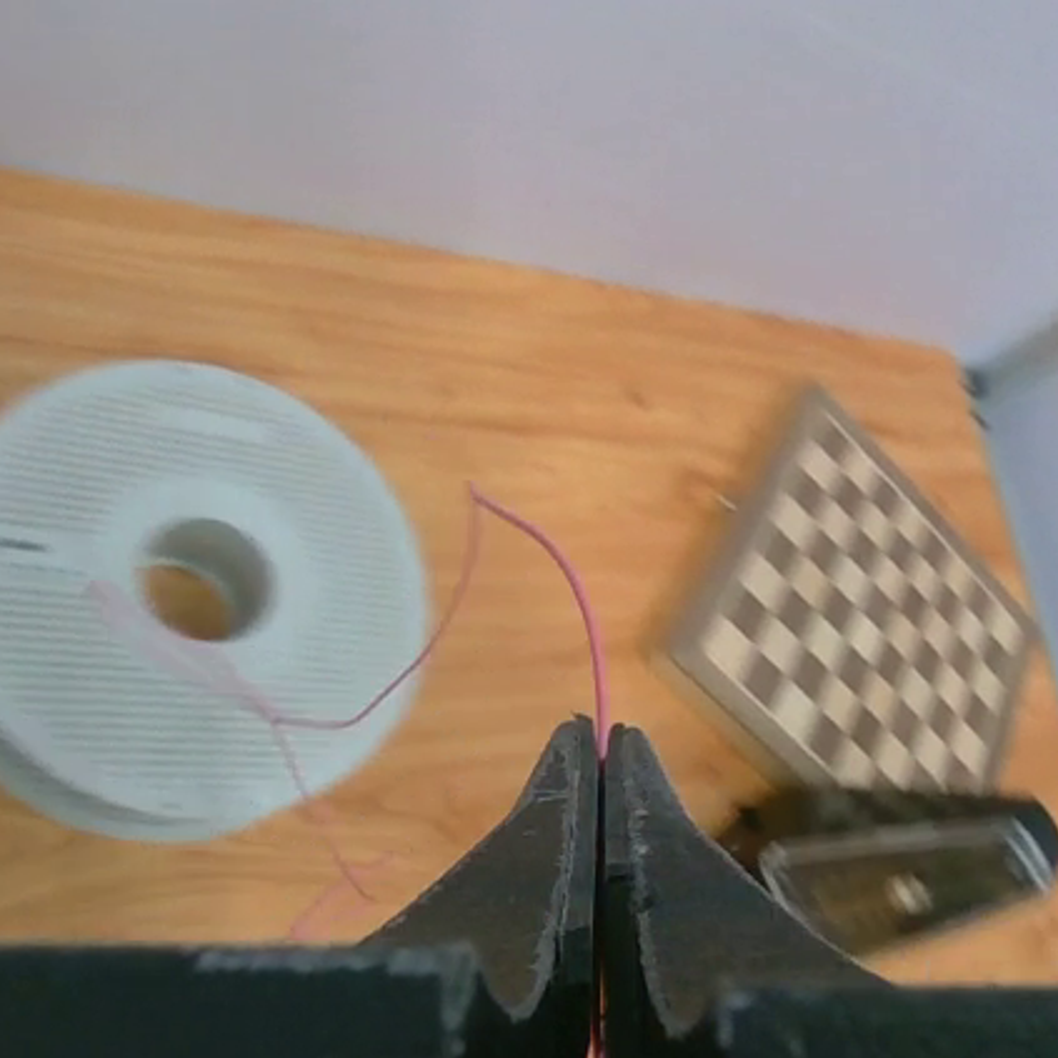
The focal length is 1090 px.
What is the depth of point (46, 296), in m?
0.511
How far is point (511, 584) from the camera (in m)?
0.618
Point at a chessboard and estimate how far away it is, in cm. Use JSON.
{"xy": [851, 639], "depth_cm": 74.0}
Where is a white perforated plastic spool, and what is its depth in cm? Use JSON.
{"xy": [143, 448], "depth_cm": 44.8}
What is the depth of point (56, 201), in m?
0.528
